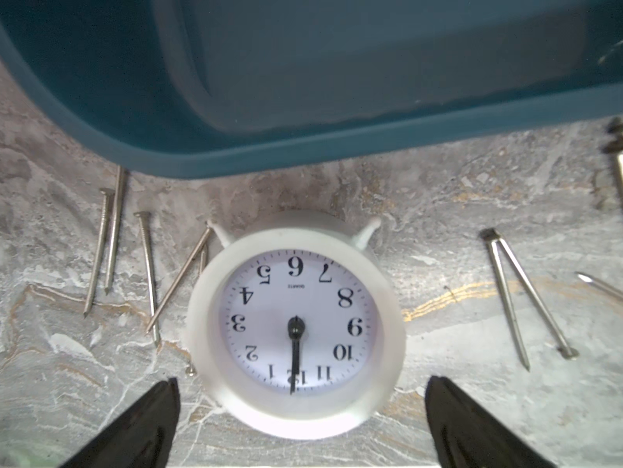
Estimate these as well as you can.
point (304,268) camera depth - 10.1 centimeters
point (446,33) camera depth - 10.9 centimeters
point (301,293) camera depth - 10.3 centimeters
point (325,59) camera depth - 11.4 centimeters
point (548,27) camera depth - 10.7 centimeters
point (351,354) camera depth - 10.6 centimeters
